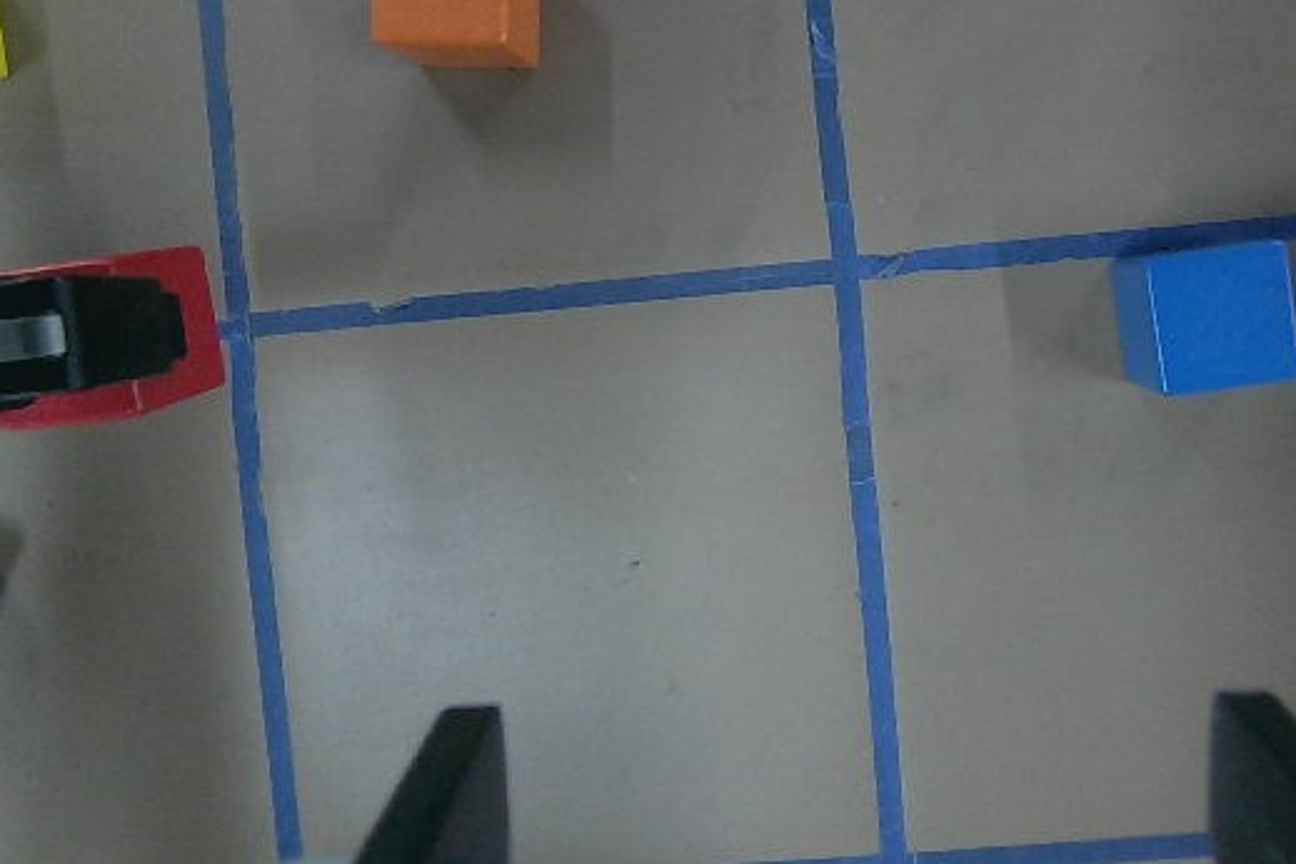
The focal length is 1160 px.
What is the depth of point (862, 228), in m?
0.46
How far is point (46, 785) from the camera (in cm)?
47.9
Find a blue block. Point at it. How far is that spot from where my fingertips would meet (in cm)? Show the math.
Where the fingertips would meet: pixel (849, 725), depth ≈ 16.0 cm
Blue block: pixel (1204, 313), depth ≈ 40.3 cm
Forward = object depth - fingertip depth = 40.3 - 16.0 = 24.3 cm
Right of the fingertips ≈ 14.1 cm
Down from the fingertips ≈ -5.6 cm
Distance = √(forward² + right² + down²) = √(24.3² + 14.1² + (-5.6)²) = 28.6 cm
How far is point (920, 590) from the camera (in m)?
0.46
